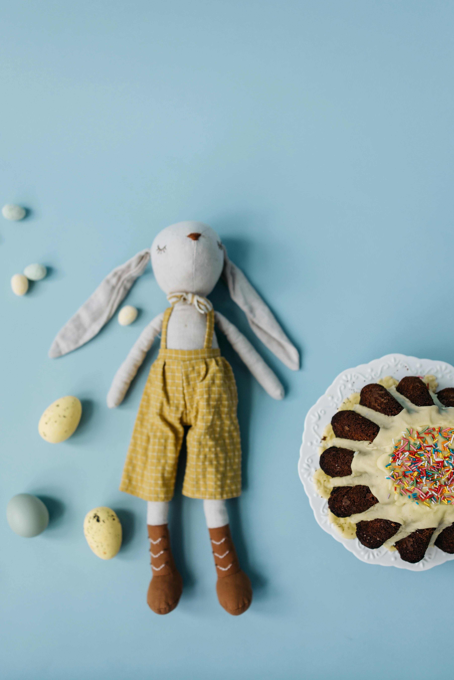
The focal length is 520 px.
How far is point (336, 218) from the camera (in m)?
0.611
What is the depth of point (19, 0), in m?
0.639
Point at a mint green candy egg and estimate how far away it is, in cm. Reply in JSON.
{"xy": [27, 515], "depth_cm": 56.7}
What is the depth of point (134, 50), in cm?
62.9
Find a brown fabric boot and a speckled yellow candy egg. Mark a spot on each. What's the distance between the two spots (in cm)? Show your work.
Brown fabric boot: at (230, 573), depth ≈ 54.3 cm
Speckled yellow candy egg: at (102, 532), depth ≈ 56.1 cm
Difference in the image plane ≈ 14.3 cm
Depth difference = 56.1 - 54.3 = 1.8 cm
Distance = √(difference in the image plane² + depth difference²) = √(14.3² + 1.8²) = 14.4 cm
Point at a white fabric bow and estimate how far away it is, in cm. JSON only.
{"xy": [192, 300], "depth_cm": 55.4}
